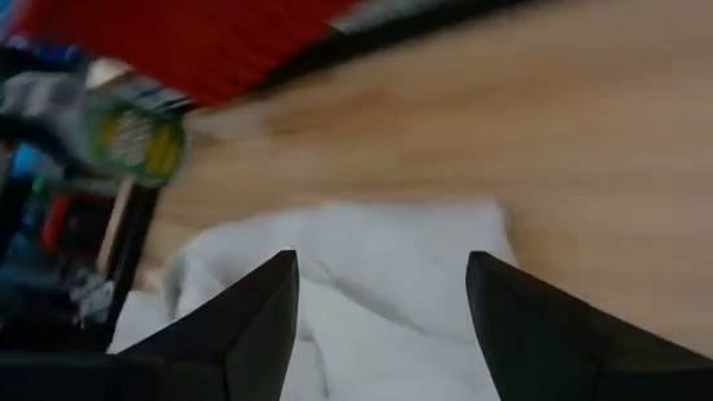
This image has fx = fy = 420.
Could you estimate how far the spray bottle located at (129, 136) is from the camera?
54.3 cm
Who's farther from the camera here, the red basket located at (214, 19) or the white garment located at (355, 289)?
the red basket
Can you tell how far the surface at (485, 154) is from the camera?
28.4 cm
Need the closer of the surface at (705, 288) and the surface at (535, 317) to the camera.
the surface at (535, 317)
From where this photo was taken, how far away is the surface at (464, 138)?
29.8 cm
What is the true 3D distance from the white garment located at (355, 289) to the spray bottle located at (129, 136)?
41.1 cm
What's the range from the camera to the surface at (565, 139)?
25.1 cm
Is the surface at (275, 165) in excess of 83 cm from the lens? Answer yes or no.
no
